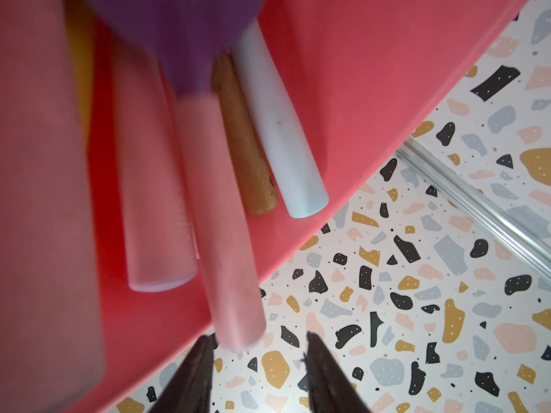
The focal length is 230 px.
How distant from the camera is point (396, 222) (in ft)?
1.631

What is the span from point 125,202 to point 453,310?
582mm

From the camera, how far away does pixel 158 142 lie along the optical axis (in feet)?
0.266

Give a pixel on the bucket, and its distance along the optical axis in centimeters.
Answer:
(363, 90), 13.5 centimeters

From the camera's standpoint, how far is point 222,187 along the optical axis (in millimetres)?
86

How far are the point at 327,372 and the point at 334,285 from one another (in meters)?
0.439

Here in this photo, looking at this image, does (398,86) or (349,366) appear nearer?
(398,86)

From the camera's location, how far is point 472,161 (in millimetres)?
441

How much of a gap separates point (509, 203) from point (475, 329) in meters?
0.224

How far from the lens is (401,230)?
0.494 metres

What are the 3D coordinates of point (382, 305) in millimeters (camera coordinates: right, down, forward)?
(211, 186, 472)

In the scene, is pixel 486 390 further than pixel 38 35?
Yes

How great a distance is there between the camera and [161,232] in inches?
3.03

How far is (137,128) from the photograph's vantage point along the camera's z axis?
7.8 centimetres

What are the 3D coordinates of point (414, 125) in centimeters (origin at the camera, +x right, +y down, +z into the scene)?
(7.3, -4.0, 13.0)

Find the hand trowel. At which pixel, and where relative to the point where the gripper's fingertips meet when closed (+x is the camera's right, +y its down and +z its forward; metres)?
(220, 214), offset (-0.014, -0.051, -0.009)

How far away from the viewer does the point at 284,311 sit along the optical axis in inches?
18.80

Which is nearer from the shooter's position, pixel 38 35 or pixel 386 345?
pixel 38 35

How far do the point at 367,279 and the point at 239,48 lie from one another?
0.470 meters
